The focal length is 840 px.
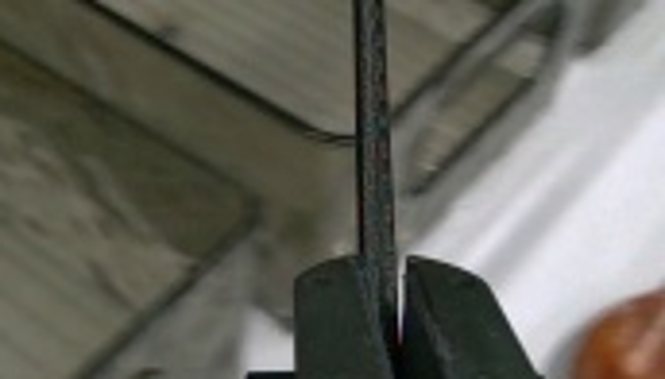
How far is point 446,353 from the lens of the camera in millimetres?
79

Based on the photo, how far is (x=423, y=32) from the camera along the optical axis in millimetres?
341

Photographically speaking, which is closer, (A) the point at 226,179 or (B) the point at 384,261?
(B) the point at 384,261

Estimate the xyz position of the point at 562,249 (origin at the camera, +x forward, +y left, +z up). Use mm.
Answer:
(270, -73, -20)

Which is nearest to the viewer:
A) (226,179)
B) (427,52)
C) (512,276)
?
(226,179)

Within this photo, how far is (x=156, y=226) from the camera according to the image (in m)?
0.196

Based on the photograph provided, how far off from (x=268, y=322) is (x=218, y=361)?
0.055 metres

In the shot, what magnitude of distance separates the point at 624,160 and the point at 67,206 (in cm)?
19.3

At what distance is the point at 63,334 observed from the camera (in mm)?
226

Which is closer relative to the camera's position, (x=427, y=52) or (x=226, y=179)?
(x=226, y=179)

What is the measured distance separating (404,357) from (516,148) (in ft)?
0.719

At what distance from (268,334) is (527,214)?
9.9cm

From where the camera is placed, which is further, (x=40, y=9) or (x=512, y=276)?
(x=512, y=276)

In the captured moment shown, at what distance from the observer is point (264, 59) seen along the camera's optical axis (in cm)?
31.9

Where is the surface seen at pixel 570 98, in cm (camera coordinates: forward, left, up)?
(32.3, -8.9, 3.4)

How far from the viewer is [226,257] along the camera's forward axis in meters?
0.157

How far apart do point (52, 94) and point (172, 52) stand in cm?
2.9

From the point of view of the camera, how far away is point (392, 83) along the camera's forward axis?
12.53 inches

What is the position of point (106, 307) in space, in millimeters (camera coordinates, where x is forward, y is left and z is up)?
(233, 64, -33)

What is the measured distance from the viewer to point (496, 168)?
0.293m

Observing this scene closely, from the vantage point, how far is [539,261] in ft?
0.872

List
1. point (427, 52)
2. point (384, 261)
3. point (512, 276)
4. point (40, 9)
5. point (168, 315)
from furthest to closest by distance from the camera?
point (427, 52) → point (512, 276) → point (40, 9) → point (168, 315) → point (384, 261)
